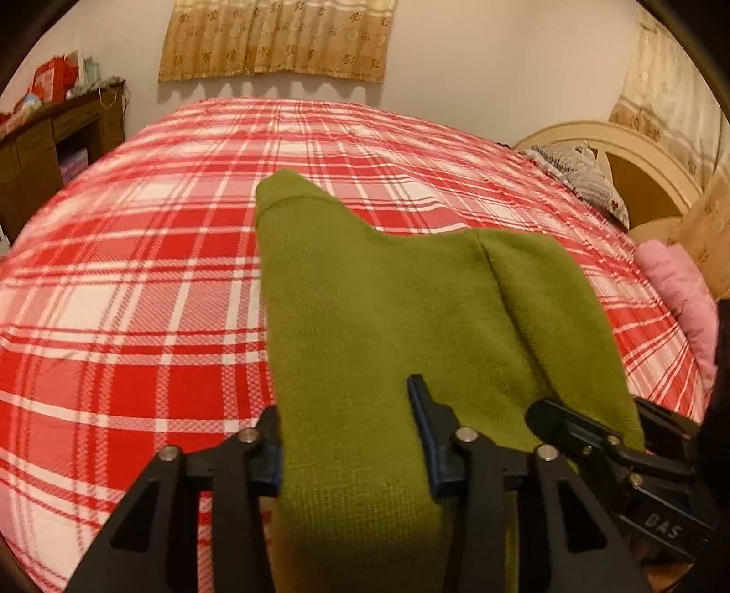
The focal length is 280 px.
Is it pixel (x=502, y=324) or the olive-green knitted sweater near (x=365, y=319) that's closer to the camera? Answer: That's the olive-green knitted sweater near (x=365, y=319).
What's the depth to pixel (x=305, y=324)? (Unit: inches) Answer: Somewhere near 4.0 in.
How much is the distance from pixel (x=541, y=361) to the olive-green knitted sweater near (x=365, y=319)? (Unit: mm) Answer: Roughly 105 mm in a straight line.
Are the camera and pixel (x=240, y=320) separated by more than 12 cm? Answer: Yes.
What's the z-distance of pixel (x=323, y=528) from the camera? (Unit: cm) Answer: That's 5.9 cm.
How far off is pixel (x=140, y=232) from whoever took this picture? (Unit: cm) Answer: Around 19.2 cm.
